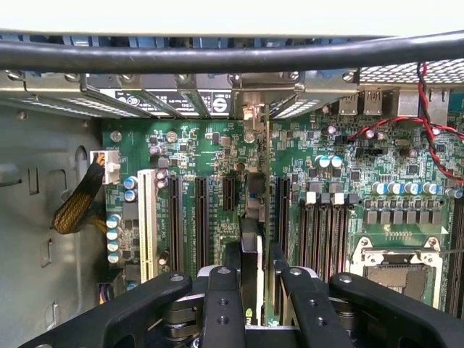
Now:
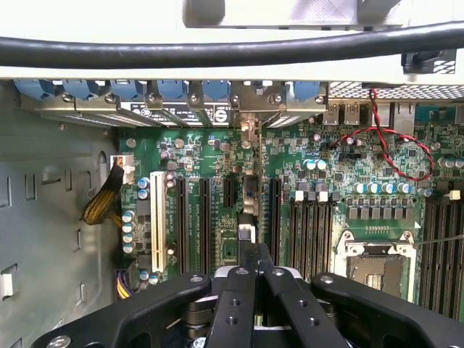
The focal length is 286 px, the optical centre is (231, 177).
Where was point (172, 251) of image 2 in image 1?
[165, 261]
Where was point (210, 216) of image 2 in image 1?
[208, 220]
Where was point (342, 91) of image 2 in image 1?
[367, 72]
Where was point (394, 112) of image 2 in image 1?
[424, 99]
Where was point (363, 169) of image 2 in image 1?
[384, 166]
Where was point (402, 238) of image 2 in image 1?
[426, 245]
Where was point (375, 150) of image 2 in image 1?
[398, 145]
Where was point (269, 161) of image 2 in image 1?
[275, 157]
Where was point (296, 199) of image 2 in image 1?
[308, 202]
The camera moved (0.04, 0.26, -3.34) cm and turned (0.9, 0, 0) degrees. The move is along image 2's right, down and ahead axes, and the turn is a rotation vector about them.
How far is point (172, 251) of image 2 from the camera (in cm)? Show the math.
In image 1: (165, 261)
Lens distortion: small
With the camera's turn undone = (165, 261) rotated by (-0.9, 0, 0) degrees = (165, 266)
Shift in y = 266 − 251 = 15 px
Pixels from centre = 266 − 177 = 89 px
Depth = (focal length × move down − pixels from centre × move ahead) / shift = (286 × 0.26 − 89 × (-3.34)) / 15 = (74.36 − (-297.26)) / 15 = 371.62 / 15 = 24.8 cm
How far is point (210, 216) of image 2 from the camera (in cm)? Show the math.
In image 1: (208, 220)
Lens distortion: small
With the camera's turn undone = (208, 220) rotated by (-0.9, 0, 0) degrees = (208, 225)
Shift in y = 225 − 216 = 9 px, too small to triangulate
Estimated depth ≈ 25.2 cm
